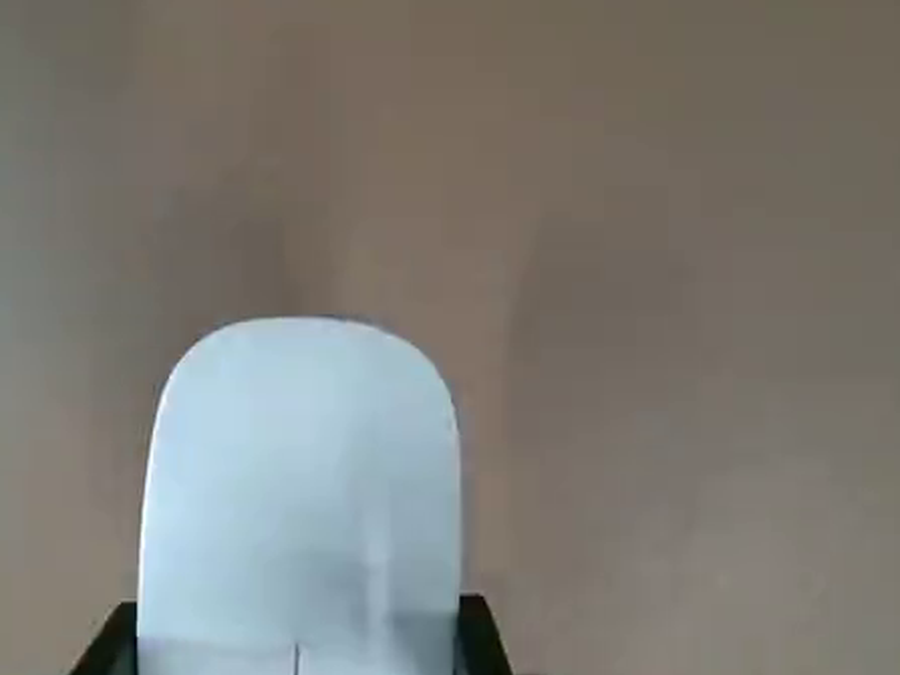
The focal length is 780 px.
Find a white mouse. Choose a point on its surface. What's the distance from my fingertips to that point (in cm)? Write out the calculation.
Where the fingertips would meet: at (306, 623), depth ~ 15.6 cm
White mouse: at (303, 522), depth ~ 14.0 cm
Forward = object depth - fingertip depth = 14.0 - 15.6 = -1.6 cm
Right of the fingertips ~ 0.0 cm
Down from the fingertips ~ -2.4 cm
Distance = sqrt(forward**2 + right**2 + down**2) = sqrt((-1.6)**2 + 0.0**2 + (-2.4)**2) = 2.9 cm
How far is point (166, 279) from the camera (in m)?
0.24
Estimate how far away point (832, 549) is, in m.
0.24
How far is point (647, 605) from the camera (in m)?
0.24
